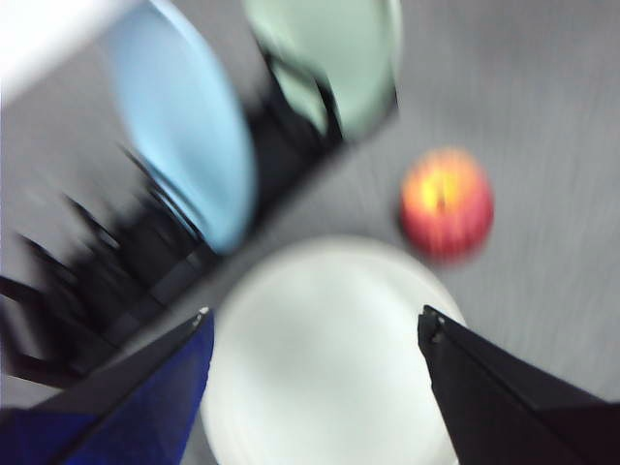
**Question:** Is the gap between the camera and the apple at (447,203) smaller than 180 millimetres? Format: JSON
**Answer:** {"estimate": false}

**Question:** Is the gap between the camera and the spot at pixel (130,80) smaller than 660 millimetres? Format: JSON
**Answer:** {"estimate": true}

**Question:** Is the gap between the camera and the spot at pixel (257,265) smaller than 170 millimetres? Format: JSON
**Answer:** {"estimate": false}

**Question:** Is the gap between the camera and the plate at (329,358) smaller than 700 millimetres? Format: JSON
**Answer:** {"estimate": true}

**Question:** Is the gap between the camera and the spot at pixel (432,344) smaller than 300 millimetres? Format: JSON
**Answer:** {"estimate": true}

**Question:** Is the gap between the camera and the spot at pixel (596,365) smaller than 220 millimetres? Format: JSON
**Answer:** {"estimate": false}

